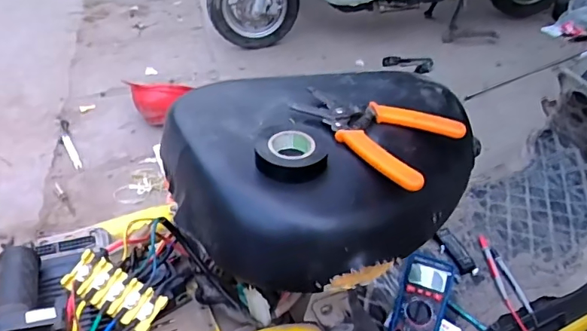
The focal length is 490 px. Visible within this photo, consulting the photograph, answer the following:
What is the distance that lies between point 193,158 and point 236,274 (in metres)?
0.105

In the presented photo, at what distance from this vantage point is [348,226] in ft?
1.268

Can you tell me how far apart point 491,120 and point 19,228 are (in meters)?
1.320

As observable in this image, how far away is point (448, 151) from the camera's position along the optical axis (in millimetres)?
449

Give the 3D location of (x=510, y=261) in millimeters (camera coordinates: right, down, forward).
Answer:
(329, 145, 730)

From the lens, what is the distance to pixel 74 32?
7.343 feet

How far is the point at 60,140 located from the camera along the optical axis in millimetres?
1648

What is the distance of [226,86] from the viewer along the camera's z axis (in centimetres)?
51.3

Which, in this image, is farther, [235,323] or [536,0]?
[536,0]

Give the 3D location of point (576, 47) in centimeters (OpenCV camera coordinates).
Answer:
(95.1, -39.7, 163.8)

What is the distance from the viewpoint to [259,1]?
183.5 cm

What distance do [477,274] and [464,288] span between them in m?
0.029

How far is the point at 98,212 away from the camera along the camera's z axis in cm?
137.7

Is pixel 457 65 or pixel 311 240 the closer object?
pixel 311 240

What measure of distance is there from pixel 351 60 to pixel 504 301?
134.1 cm

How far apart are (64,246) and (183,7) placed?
203.9cm

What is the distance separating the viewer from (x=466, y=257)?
0.732 metres

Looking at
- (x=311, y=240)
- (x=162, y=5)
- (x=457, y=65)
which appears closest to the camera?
(x=311, y=240)

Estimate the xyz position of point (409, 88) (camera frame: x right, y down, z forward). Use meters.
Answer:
(0.116, -0.077, 0.490)

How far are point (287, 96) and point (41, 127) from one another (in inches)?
58.98

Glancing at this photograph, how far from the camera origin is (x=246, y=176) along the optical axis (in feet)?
1.332

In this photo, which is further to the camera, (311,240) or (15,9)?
(15,9)

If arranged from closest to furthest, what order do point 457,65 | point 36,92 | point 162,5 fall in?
point 457,65, point 36,92, point 162,5
